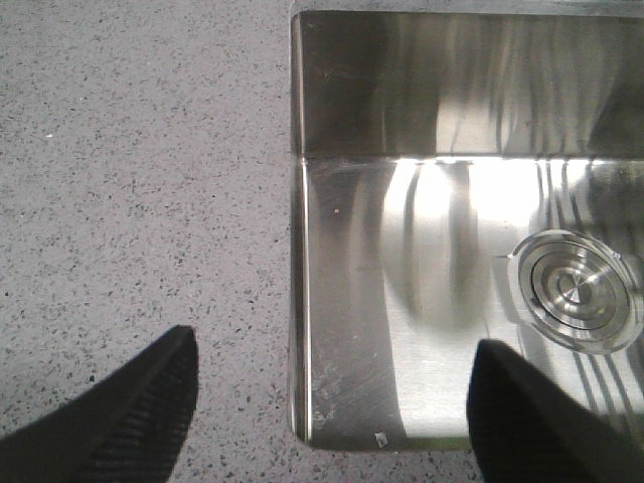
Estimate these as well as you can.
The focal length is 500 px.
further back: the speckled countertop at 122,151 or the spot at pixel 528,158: The spot at pixel 528,158.
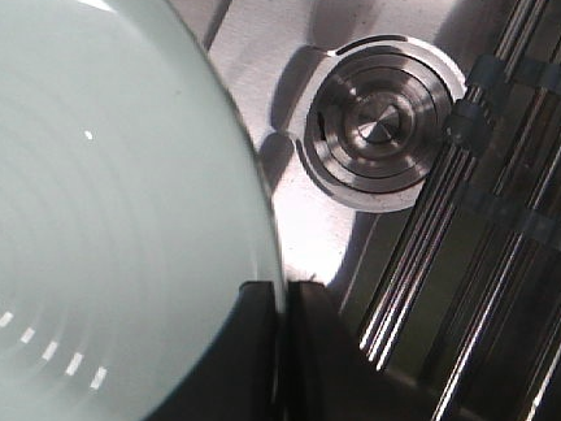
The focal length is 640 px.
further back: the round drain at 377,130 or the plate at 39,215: The round drain.
